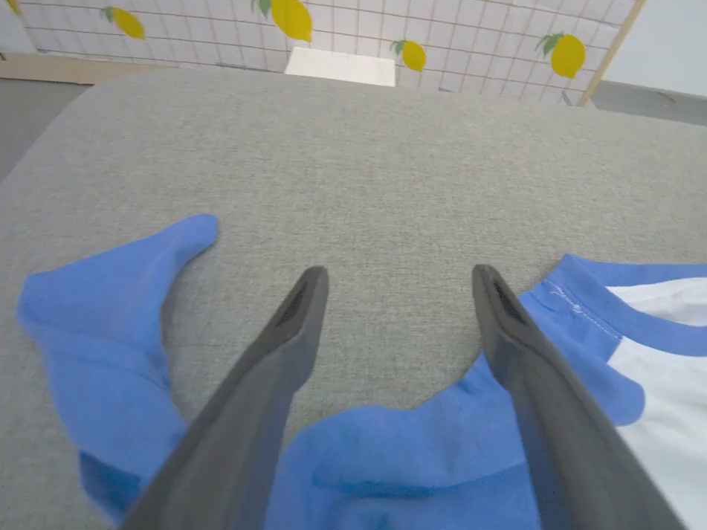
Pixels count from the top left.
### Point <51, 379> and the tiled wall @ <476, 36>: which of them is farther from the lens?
the tiled wall @ <476, 36>

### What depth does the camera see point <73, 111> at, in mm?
313 millimeters

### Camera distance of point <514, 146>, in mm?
281 millimeters

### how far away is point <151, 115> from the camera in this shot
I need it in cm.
29.5 centimeters

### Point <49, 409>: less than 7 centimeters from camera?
no

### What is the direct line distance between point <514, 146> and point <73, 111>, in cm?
36.8 centimeters

